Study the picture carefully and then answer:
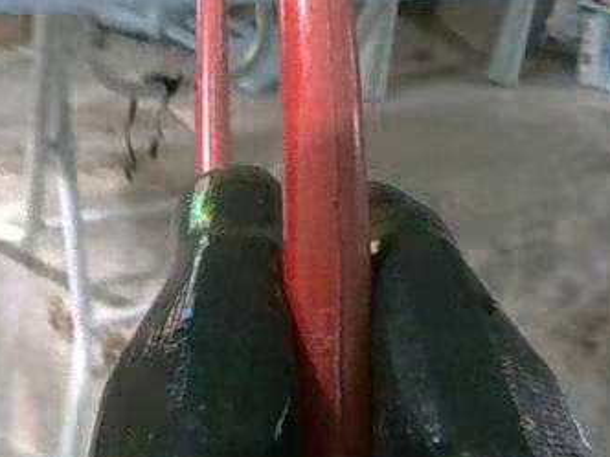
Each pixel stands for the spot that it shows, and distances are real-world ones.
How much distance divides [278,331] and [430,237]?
1.9cm

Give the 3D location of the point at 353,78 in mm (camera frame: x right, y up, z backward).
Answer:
(5, 15, -76)

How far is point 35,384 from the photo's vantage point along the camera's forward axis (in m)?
1.010

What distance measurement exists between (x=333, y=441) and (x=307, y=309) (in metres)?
0.011

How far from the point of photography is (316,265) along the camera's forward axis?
6.9 cm

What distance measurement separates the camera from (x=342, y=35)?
7.6cm

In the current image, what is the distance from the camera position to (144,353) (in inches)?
2.45

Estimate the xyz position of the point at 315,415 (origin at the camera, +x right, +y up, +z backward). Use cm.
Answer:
(0.1, -1.6, -6.6)

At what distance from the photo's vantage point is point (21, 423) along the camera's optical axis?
3.152 feet

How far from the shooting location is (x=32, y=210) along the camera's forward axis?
0.981 m

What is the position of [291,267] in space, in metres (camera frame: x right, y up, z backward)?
(-0.001, -0.003, -0.069)

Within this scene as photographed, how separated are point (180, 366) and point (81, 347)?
919 mm

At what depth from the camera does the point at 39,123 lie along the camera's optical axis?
2.673 feet

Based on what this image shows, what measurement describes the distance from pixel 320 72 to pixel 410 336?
2.8 centimetres

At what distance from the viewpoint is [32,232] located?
3.460 feet

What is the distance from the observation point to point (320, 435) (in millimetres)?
66
